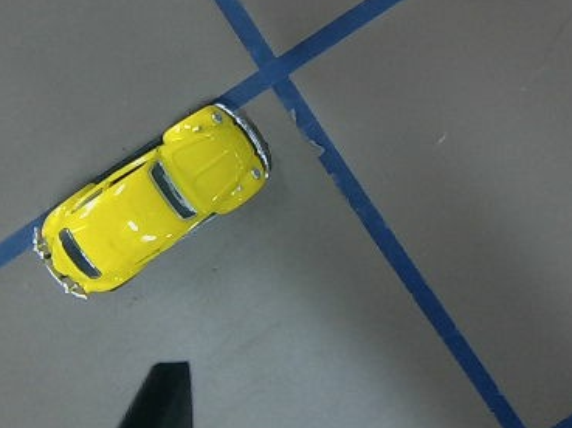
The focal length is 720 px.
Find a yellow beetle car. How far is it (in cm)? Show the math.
Location: (206, 166)
Endpoints: (50, 270), (256, 132)
Size in pixels = √((256 − 50)² + (270 − 132)²) = 248 px
True size ≈ 11.5 cm
Distance = focal length × true size ÷ size in pixels = 720 × 11.5 ÷ 248 = 33.4 cm
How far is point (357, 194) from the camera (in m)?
0.34
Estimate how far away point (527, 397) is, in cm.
36.1
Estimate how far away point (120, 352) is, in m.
0.35
